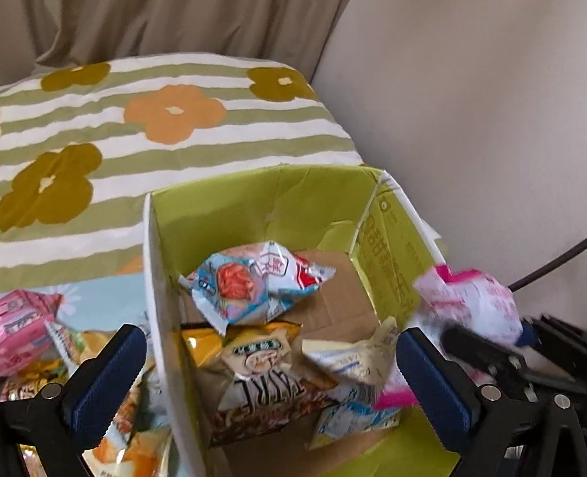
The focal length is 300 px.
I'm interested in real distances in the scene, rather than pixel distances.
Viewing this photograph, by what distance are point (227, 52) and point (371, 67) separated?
617mm

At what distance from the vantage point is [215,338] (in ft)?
0.81

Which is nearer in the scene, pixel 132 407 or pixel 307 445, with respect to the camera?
pixel 132 407

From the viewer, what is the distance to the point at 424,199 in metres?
0.88

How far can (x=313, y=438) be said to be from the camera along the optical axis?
0.849 ft

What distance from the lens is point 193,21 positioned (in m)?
0.89

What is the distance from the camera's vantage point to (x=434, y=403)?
7.5 cm

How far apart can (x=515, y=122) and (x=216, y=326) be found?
785 mm

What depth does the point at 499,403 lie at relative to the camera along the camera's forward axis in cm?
5.8

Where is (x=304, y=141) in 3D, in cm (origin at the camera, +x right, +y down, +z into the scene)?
(3.3, -27.4, 82.0)

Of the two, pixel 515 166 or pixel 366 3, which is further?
pixel 366 3

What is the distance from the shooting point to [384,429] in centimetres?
28.3

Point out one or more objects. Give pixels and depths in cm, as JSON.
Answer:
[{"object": "green-striped flowered quilt", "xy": [117, 131], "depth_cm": 66.6}, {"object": "light-blue floral sheet", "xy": [98, 291], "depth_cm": 29.5}]

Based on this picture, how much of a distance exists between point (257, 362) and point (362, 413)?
11.3 cm

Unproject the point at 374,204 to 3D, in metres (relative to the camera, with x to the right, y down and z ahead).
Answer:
(0.099, -0.041, 0.353)

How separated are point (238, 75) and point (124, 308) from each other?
3.079 ft

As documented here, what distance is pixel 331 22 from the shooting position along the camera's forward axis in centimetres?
102.7

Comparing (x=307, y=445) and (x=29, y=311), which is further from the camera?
(x=307, y=445)
